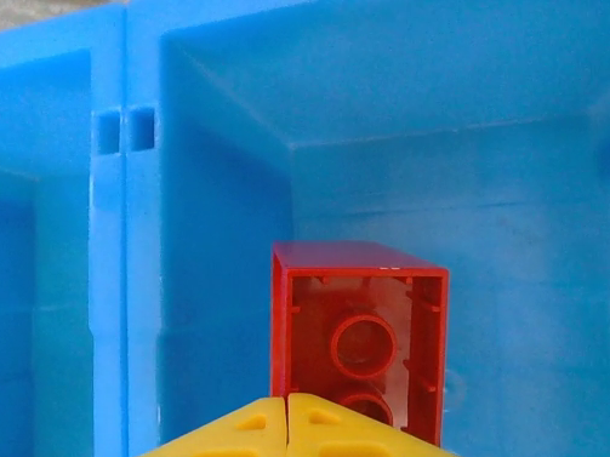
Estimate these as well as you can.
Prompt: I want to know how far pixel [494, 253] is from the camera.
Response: 198mm

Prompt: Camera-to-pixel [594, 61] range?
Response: 142mm

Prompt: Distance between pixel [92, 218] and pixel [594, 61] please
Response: 149mm

